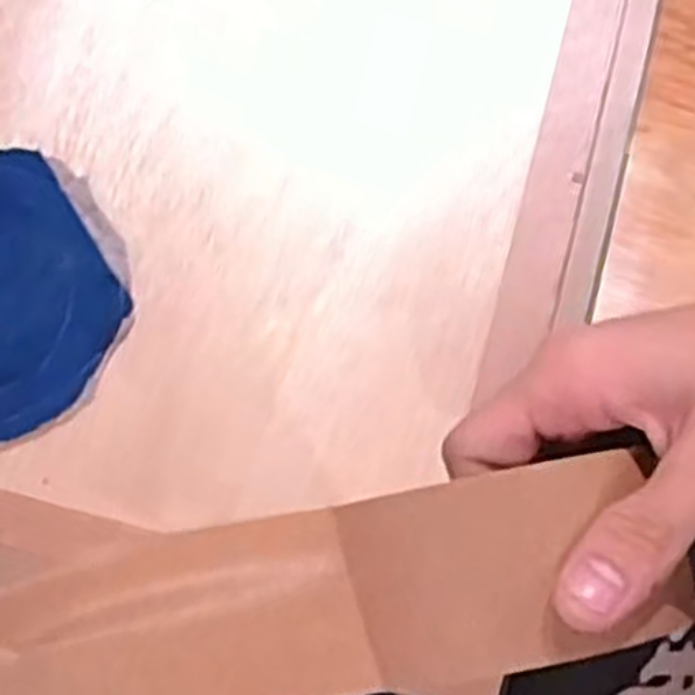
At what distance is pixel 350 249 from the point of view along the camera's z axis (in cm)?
58.9

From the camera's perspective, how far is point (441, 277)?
0.578 metres

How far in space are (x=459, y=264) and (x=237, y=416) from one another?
14.5 centimetres

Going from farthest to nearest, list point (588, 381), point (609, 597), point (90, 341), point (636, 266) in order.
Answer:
point (636, 266) → point (90, 341) → point (588, 381) → point (609, 597)

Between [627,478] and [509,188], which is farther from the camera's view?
[509,188]

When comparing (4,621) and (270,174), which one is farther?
(270,174)

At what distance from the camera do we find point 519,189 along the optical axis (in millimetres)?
590

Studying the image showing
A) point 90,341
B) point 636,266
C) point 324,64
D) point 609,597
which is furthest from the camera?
point 636,266

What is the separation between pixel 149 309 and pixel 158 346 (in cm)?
2.1

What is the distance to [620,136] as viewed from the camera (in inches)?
23.68

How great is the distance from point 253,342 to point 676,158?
101.5 centimetres

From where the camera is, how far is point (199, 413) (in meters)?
0.559

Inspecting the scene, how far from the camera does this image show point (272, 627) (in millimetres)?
272

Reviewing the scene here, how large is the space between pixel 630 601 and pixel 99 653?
0.129 metres

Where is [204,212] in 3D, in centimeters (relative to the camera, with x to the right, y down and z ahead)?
(-7.9, -7.5, 59.6)

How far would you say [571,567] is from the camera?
0.836 feet

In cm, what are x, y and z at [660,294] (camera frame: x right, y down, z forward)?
(40.7, -6.8, 138.6)

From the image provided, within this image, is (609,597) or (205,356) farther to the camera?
(205,356)

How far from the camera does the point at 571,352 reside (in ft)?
0.917

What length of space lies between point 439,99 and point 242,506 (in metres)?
0.261

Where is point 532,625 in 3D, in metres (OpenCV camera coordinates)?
(0.046, 0.069, 0.261)

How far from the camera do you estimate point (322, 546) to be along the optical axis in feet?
0.911

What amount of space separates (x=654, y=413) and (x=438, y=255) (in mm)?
319
